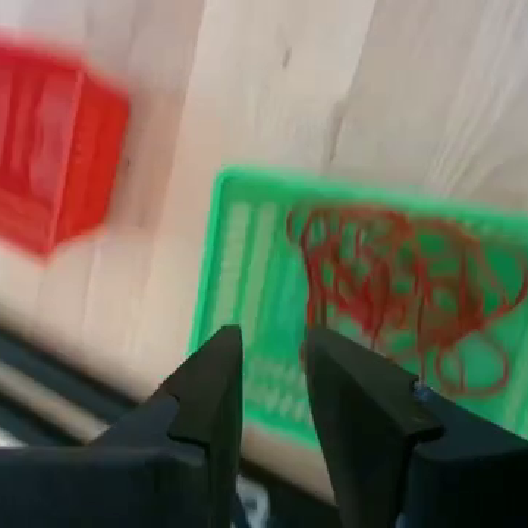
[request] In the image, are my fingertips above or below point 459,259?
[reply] below
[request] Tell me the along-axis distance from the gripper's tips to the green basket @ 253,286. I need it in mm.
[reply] 134mm
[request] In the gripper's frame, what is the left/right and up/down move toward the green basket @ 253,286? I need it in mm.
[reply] 4mm to the right, then 38mm down
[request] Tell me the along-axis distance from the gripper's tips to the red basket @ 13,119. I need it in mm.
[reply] 251mm
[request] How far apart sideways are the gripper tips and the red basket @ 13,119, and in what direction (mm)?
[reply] 159mm to the left
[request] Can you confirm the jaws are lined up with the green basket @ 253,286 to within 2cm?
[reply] no
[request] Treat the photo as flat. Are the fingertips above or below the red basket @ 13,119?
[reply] below
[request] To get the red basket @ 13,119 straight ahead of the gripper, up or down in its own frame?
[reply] up
